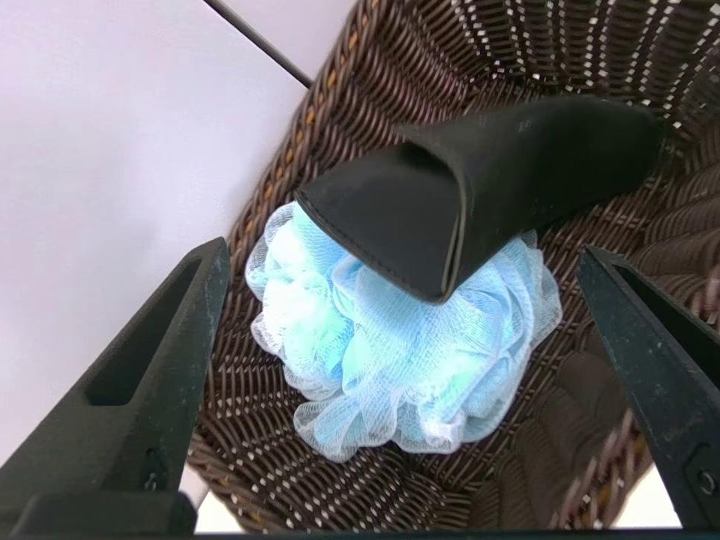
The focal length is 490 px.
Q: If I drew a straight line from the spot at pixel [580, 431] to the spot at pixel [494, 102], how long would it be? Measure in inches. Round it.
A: 8 inches
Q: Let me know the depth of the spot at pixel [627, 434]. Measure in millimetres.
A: 157 millimetres
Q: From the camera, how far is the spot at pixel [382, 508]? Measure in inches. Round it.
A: 10 inches
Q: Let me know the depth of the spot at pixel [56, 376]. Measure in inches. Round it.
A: 9 inches
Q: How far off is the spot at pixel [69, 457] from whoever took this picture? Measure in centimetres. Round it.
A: 7 centimetres
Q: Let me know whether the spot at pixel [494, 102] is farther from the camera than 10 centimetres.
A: yes
